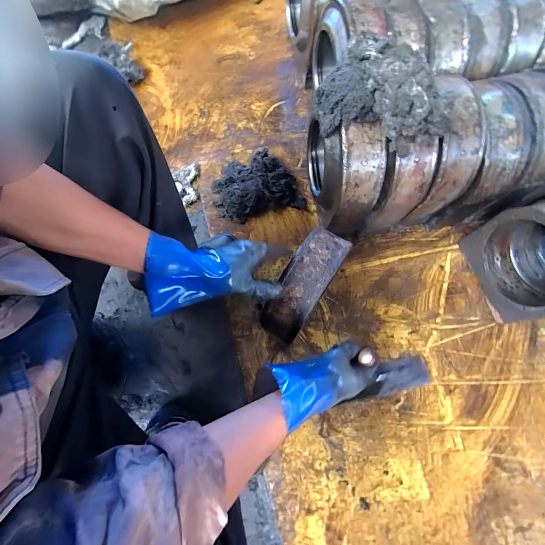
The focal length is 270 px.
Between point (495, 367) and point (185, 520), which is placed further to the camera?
point (495, 367)

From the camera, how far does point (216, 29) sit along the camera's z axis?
3.331ft

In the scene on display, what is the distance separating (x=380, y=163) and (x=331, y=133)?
11.3cm

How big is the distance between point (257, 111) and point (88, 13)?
30.06 inches

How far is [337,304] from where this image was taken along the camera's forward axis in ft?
2.387

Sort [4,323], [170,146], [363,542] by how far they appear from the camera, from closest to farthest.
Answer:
[4,323] → [363,542] → [170,146]

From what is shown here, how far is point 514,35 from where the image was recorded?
64.3 cm

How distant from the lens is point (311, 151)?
0.678 metres

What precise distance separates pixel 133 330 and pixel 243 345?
29.3 cm

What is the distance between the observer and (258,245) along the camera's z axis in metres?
0.448

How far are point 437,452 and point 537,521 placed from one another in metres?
0.227

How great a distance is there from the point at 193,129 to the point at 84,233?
28.57 inches

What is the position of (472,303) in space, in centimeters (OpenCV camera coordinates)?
(53.8, 8.2, 72.6)

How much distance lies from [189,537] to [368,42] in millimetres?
683

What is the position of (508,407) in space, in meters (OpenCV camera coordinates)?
(0.567, 0.324, 0.649)

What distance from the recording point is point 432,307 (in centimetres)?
72.6

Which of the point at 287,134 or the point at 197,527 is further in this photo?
the point at 287,134

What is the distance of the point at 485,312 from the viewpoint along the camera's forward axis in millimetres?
716

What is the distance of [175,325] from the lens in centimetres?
70.5

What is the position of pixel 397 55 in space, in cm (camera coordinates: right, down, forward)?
(20.5, -35.6, 44.2)

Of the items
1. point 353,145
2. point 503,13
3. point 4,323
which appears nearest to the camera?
point 4,323

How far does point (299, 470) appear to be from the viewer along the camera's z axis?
2.011 ft

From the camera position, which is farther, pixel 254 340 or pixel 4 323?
pixel 254 340
